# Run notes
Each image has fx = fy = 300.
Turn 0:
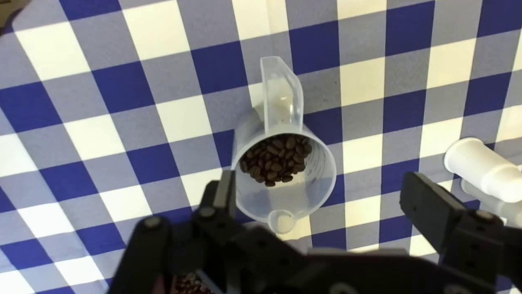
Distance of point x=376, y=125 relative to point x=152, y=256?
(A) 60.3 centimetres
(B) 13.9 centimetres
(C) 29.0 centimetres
(C)
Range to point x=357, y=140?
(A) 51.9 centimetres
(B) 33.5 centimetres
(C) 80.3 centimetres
(B)
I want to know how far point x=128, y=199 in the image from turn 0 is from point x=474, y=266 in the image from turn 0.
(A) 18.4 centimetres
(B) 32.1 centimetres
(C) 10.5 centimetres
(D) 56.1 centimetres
(B)
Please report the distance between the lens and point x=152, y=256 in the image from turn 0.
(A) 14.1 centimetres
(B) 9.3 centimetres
(B)
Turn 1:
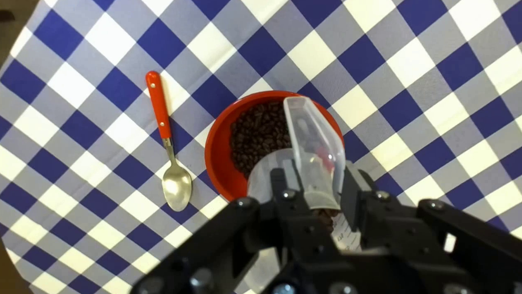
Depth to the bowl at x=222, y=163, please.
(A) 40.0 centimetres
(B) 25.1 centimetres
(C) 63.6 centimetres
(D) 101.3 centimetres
(A)
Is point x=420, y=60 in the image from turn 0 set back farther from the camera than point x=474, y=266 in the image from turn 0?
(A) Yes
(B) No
(A)
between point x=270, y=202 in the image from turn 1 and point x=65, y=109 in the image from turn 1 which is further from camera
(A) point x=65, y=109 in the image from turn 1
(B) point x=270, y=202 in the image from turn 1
(A)
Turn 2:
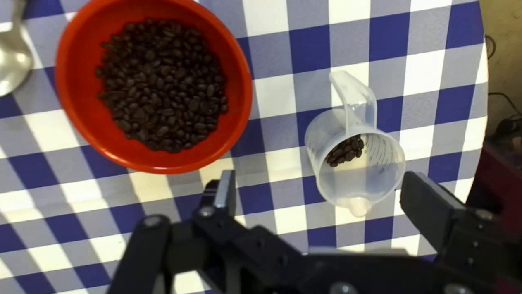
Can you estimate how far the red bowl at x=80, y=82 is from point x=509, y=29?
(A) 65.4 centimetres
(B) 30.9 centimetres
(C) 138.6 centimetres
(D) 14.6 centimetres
(C)
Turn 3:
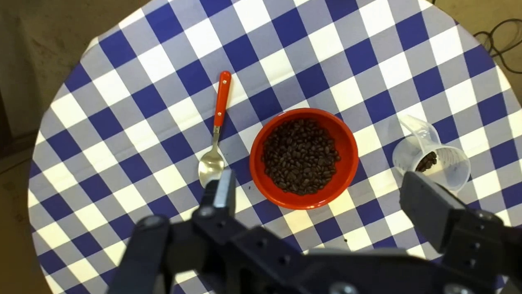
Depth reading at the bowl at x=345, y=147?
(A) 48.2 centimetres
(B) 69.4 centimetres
(A)
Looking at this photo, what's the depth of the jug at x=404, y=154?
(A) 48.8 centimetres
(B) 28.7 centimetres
(A)
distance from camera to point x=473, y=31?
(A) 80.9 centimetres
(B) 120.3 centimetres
(B)
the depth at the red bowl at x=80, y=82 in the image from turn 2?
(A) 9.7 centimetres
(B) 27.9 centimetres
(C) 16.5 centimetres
(B)
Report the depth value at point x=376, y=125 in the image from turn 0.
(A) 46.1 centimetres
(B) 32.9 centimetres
(B)
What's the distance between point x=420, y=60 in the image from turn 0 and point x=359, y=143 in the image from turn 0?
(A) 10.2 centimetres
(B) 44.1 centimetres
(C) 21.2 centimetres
(A)
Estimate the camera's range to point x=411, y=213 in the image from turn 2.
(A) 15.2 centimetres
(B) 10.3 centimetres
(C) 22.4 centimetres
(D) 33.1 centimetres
(A)
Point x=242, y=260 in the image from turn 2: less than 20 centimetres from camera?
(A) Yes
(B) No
(A)
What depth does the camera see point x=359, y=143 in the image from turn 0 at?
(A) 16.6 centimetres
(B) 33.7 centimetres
(B)
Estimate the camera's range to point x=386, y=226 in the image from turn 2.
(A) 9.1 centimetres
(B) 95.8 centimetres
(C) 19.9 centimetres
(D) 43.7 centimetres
(D)
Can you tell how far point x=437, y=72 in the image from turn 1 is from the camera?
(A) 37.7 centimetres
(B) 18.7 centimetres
(A)
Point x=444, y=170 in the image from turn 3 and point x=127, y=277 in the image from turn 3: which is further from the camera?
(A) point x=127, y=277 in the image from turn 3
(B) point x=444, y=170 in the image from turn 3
(B)
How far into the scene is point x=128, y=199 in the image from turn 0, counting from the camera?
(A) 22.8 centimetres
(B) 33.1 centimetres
(B)
